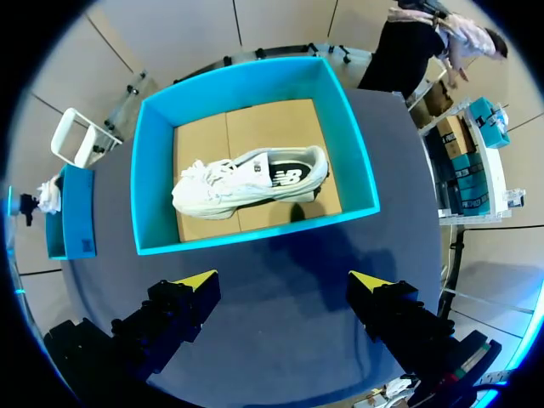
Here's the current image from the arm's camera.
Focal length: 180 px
[INFO] the table at (281, 348) depth (from camera) (millimetres): 333
[INFO] depth of the spot at (277, 257) (millimetres): 351
[INFO] the table at (281, 348) → the spot at (277, 257) length (millimetres): 236
[INFO] distance from camera to the spot at (344, 62) (millimetres): 1287
[INFO] farther from camera (the spot at (369, 142) vs the spot at (262, 85)): spot at (369, 142)
[INFO] the spot at (167, 200) depth (millimetres): 320
[INFO] the spot at (278, 271) / the spot at (369, 142) distance (millimetres): 363
[INFO] sensor-to-spot at (240, 142) distance (millimetres): 362
